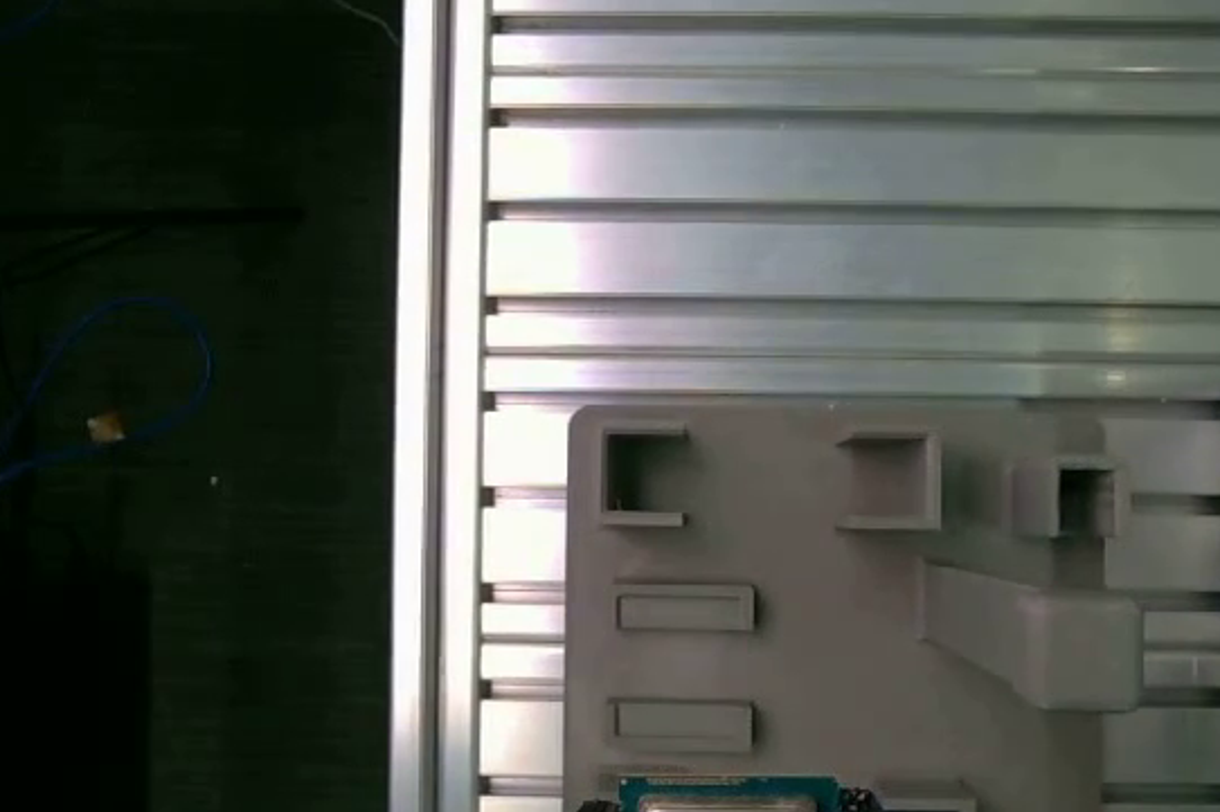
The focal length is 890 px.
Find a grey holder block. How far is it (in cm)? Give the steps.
Position in the image: (1063, 646)
Edge pixels: (1022, 699), (1040, 590)
Span in the image = √((1040 − 1022)² + (699 − 590)²) = 110 px
Real span ≈ 2.9 cm
Depth = focal length × real span ÷ span in the image = 890 × 2.9 ÷ 110 = 23.5 cm
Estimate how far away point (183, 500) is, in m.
1.220
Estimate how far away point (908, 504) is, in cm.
34.1
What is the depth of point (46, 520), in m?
1.220
